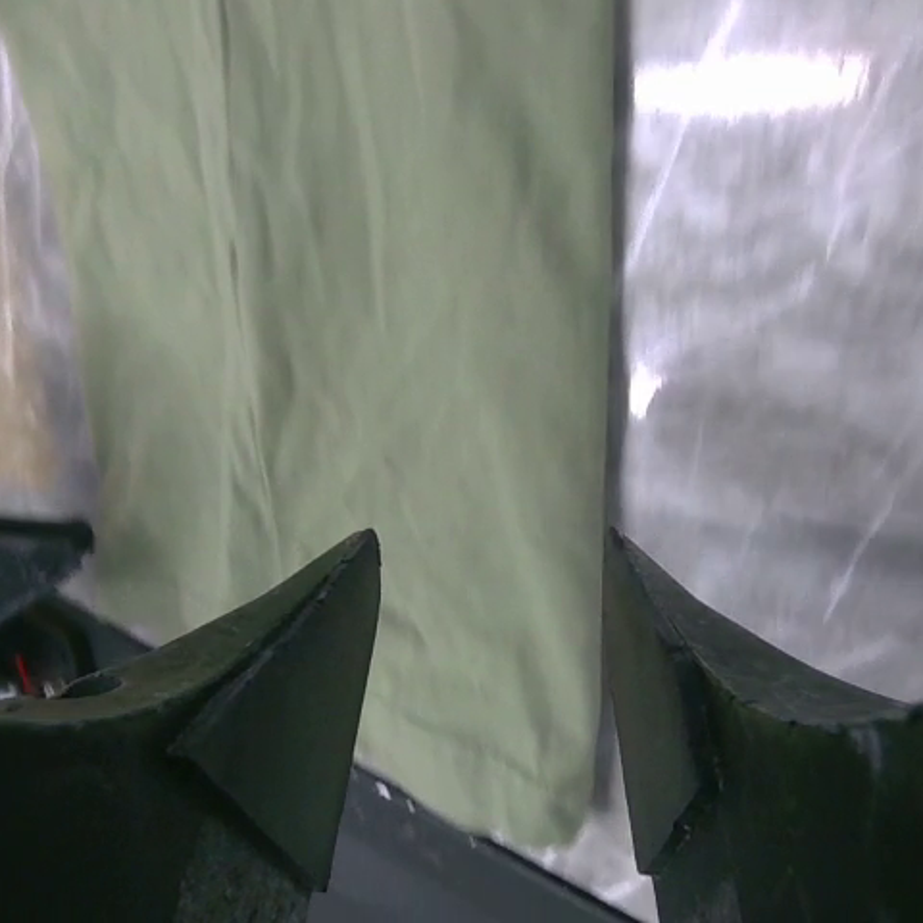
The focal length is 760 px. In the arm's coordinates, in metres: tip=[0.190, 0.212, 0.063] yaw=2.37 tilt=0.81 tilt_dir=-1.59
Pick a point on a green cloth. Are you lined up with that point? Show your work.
Green cloth: pixel (335, 206)
Going straight down, the gripper lands at: (620, 475)
Offset right in the image ~ -0.095 m
Offset up in the image ~ 0.066 m
Image right, in the arm's axes = (cos(yaw), sin(yaw)) = (cos(2.37), sin(2.37)) = (-0.717, 0.697)
Image up, in the arm's axes = (-sin(yaw), cos(yaw)) = (-0.697, -0.717)
Move = offset right * image right + offset up * image up = -0.095 * (-0.717, 0.697) + 0.066 * (-0.697, -0.717) = (0.022, -0.114) m
New position = tip + move = (0.190, 0.212) + (0.022, -0.114) = (0.212, 0.098) m
Length of the move = sqrt(0.022**2 + (-0.114)**2) = 0.116 m
Lined up (within 0.02 m)? 0.116 >= 0.02, so no
